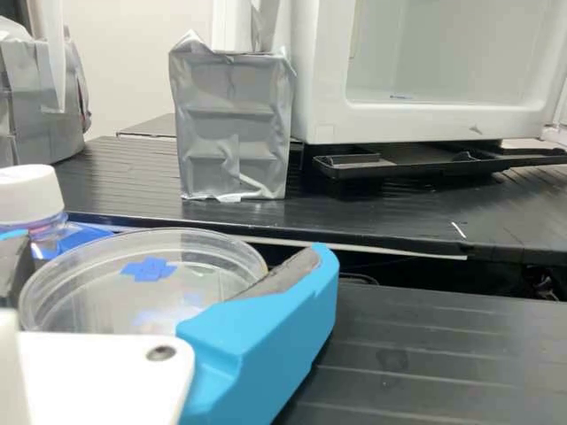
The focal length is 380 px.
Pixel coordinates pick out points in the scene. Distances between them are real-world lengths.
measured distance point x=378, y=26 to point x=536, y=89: 280 mm
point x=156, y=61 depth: 1029 mm
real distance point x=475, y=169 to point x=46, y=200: 360 mm
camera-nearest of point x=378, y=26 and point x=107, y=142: Point x=107, y=142
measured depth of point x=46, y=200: 228 mm
